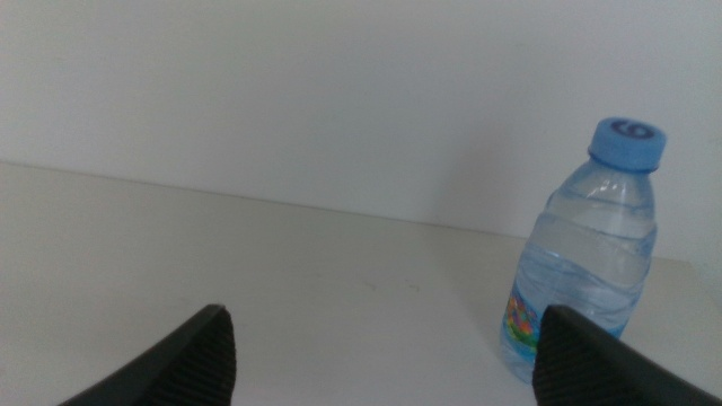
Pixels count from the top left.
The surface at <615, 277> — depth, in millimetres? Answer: 261 millimetres.
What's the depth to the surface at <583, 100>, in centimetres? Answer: 38.2 centimetres.
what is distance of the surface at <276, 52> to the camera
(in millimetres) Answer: 401 millimetres.
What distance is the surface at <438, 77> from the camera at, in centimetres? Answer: 39.0 centimetres.
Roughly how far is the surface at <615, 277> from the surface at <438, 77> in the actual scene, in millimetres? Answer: 199 millimetres.
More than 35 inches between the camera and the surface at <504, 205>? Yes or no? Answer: No.
